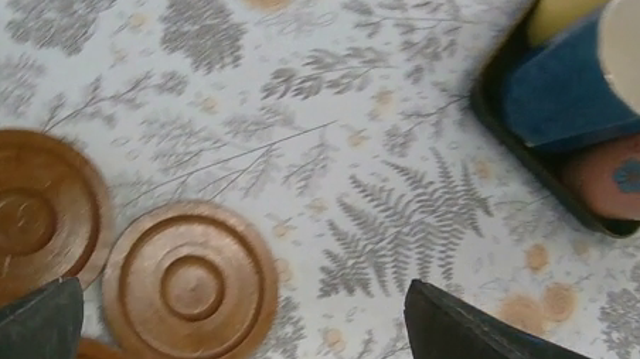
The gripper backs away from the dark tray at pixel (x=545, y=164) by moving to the left.
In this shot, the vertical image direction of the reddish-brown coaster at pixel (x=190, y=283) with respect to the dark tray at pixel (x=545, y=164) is down.
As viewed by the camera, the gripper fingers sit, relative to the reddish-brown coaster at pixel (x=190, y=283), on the right.
